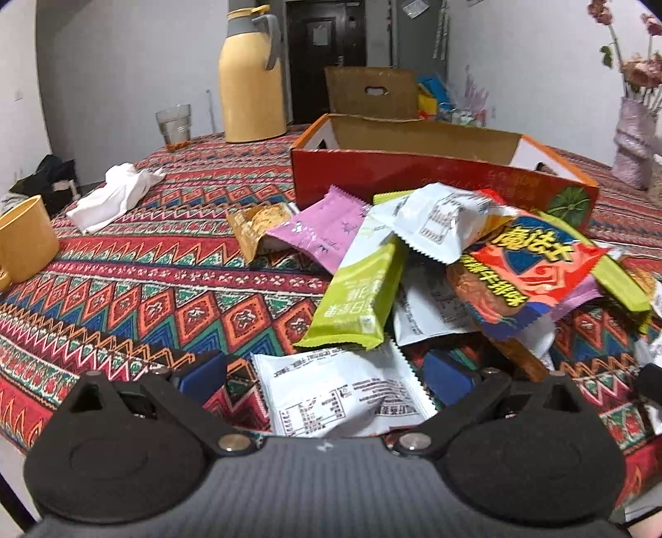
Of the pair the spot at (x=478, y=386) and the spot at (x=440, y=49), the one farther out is the spot at (x=440, y=49).
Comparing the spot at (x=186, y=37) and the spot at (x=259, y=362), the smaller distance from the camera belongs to the spot at (x=259, y=362).
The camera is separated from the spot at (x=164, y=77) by 217 centimeters.
